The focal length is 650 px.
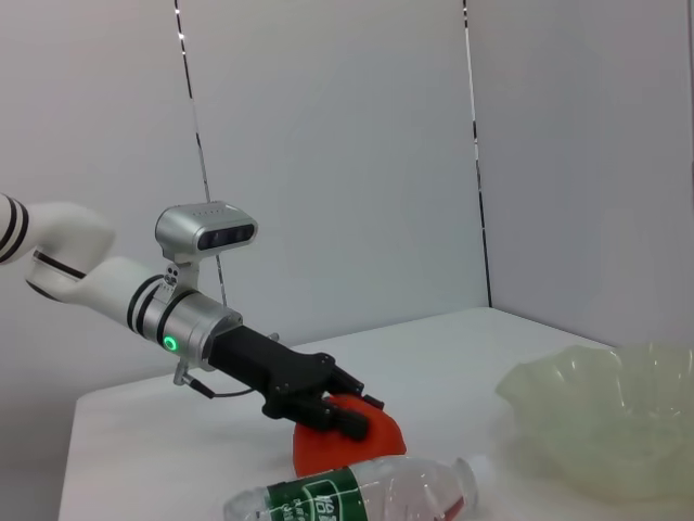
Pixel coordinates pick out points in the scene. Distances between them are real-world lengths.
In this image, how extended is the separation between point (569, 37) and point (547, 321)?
1.188 ft

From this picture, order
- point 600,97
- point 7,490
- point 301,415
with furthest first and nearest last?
point 7,490 → point 600,97 → point 301,415

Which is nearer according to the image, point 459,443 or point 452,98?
point 459,443

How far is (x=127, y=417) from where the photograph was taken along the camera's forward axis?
2.396ft

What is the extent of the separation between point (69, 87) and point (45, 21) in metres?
0.080

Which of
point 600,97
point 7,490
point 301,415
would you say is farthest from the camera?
point 7,490

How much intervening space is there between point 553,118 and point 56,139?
60.5 cm

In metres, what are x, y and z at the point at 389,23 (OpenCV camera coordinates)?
(0.049, -0.330, 0.912)

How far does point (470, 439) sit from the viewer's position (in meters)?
0.574

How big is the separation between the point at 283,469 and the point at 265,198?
432 millimetres

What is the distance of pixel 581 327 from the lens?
32.31 inches

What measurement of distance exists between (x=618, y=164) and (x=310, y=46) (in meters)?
0.426

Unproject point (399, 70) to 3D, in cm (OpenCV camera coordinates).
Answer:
(6.4, -27.0, 92.6)

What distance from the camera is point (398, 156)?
0.944m

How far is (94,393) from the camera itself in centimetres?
82.9

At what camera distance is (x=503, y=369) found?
0.738m

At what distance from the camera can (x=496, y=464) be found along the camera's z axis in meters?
0.524

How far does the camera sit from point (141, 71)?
82.6cm

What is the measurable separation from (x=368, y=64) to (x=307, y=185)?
0.186m

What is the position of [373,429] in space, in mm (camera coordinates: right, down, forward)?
(15, 129, 506)

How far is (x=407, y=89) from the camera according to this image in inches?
36.74

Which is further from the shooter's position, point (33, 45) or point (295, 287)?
point (295, 287)

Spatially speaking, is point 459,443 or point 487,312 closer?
point 459,443
